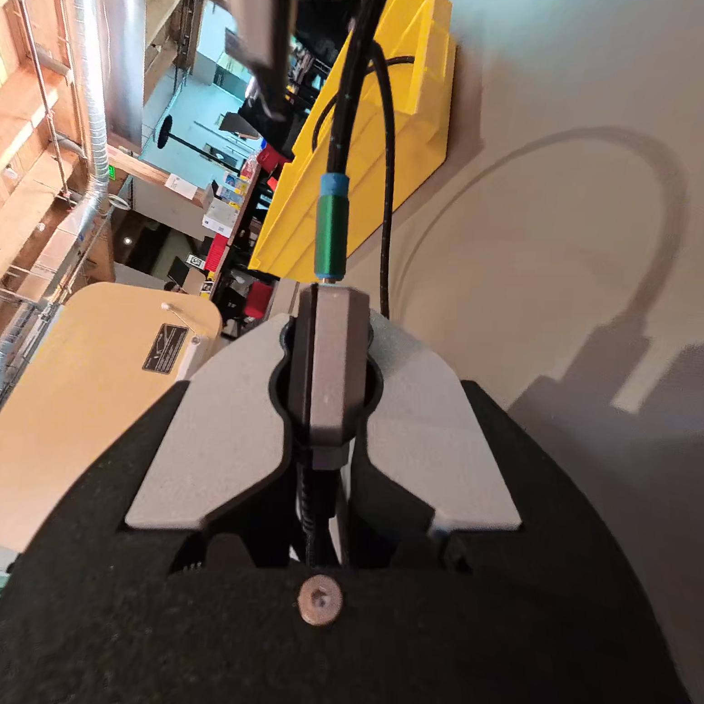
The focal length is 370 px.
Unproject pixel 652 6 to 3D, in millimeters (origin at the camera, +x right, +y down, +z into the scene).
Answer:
(149, -173, 191)

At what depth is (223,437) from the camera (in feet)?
0.25

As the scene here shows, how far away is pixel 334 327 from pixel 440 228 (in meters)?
0.23

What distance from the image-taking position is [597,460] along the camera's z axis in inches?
5.49

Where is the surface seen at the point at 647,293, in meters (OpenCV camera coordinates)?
(0.109, -0.022, 0.145)

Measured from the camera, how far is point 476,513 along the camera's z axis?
0.07 m

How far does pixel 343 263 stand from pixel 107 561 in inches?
3.57

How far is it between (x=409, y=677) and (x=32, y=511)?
0.52m

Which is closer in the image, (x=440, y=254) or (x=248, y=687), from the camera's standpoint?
(x=248, y=687)

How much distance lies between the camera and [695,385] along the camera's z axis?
4.85 inches

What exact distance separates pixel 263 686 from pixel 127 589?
25 mm

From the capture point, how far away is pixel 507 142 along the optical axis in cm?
25.5

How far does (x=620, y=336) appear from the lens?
14.8 centimetres

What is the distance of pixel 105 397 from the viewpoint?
0.44 metres

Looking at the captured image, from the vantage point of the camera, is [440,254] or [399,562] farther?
[440,254]

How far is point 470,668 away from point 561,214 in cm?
20.5

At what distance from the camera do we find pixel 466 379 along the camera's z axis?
210 millimetres

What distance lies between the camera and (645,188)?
16.0 centimetres

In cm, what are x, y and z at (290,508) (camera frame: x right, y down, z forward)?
(-1.3, 3.3, 7.8)

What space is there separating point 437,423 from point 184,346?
0.46 meters
